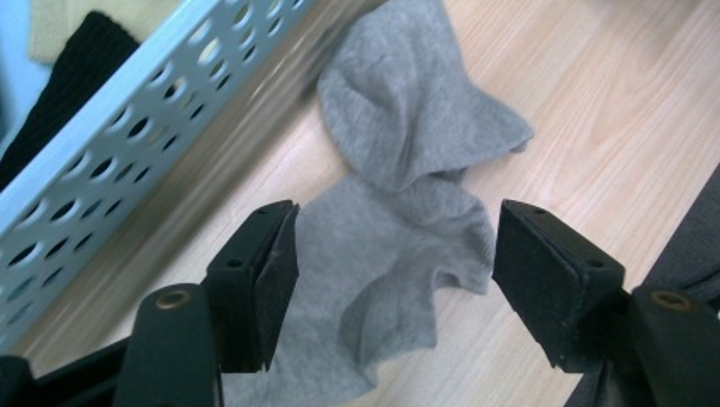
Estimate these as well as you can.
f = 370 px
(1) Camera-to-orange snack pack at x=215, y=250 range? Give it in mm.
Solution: Not in the image.
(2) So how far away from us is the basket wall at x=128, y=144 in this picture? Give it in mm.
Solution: 106 mm.
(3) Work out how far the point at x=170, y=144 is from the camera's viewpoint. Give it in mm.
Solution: 137 mm.
